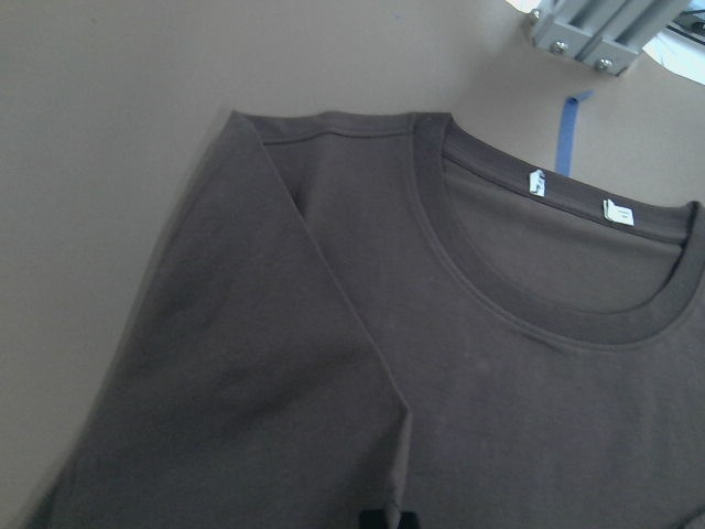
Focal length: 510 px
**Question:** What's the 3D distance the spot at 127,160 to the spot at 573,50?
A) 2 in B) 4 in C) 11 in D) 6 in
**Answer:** C) 11 in

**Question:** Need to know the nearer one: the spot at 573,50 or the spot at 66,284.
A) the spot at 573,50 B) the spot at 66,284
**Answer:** B) the spot at 66,284

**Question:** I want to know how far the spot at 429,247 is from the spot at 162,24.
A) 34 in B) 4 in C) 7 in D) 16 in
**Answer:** C) 7 in

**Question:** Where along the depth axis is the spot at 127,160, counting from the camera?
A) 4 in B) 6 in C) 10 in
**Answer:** C) 10 in

